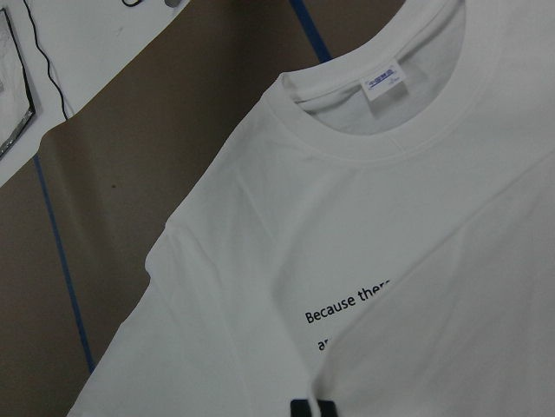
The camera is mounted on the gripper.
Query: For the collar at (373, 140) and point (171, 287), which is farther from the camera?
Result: It would be point (171, 287).
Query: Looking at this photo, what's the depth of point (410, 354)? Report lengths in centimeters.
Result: It's roughly 26.4 cm from the lens.
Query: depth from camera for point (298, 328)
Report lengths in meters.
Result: Looks like 0.335 m.
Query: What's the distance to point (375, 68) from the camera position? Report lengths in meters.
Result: Estimated at 0.312 m.
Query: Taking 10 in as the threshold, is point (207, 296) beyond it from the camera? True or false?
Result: true
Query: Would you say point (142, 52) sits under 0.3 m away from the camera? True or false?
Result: false
